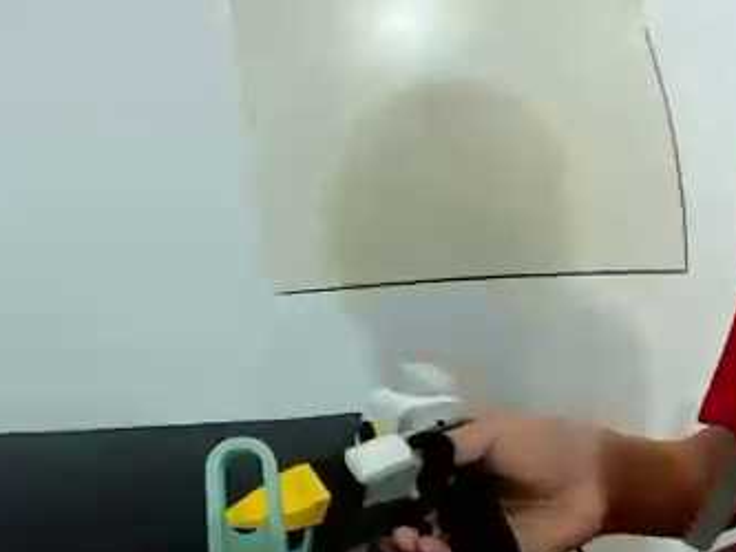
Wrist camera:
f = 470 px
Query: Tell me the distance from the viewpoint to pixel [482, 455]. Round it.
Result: 0.28 m
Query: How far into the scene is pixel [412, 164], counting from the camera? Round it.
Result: 0.54 m
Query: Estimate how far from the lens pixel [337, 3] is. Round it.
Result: 0.52 m
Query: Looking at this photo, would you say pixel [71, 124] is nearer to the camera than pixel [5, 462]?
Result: No
